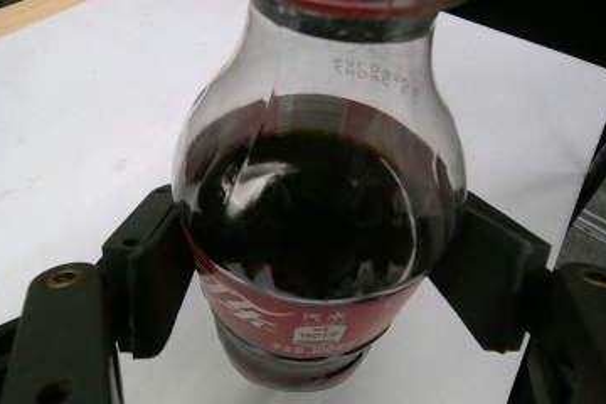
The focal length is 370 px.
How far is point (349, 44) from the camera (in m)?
0.056
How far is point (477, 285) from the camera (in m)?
0.085
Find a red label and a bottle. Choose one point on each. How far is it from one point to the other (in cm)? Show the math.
Red label: at (295, 330), depth: about 8.0 cm
Bottle: at (318, 167), depth: about 6.5 cm
Offset in the image plane: about 3.4 cm
Depth offset = 8.0 - 6.5 = 1.5 cm
Straight-line distance = sqrt(offset in the image plane^2 + depth offset^2) = sqrt(3.4^2 + 1.5^2) = 3.7 cm
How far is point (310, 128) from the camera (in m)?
0.064
